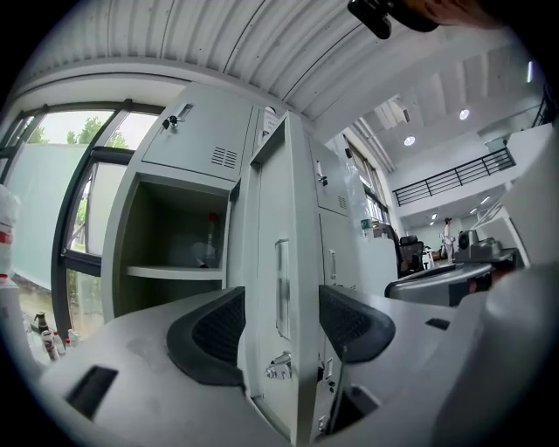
Where in the image can you see a locker door?

(279, 218)

